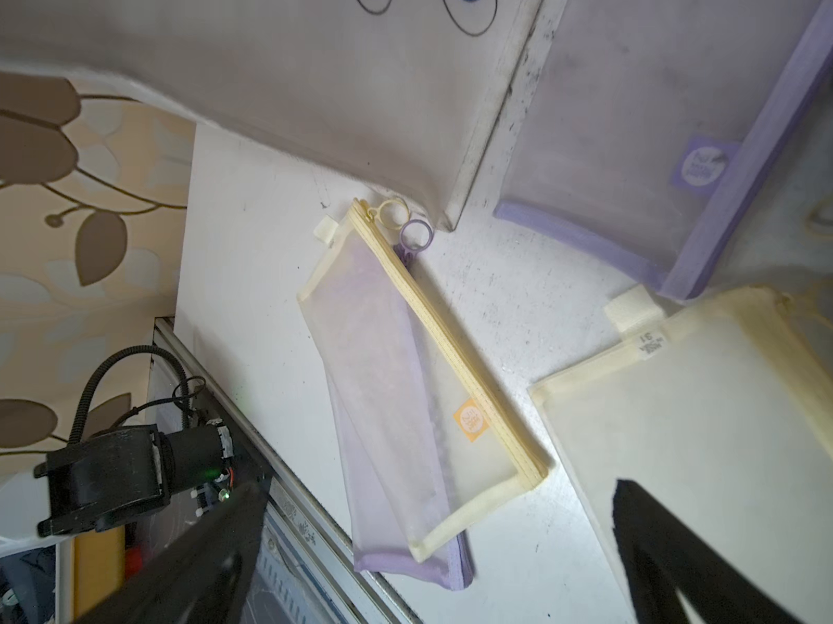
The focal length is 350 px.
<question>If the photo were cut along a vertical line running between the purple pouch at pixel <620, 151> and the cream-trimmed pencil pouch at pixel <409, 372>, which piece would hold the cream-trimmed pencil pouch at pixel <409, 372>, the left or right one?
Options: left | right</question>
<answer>left</answer>
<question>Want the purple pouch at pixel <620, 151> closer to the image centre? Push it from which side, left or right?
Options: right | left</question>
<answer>right</answer>
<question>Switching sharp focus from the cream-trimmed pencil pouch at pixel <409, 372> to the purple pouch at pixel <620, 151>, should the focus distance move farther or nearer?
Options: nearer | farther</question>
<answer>nearer</answer>
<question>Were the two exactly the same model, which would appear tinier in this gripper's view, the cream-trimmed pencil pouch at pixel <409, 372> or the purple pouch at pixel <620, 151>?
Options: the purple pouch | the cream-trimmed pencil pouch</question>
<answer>the cream-trimmed pencil pouch</answer>
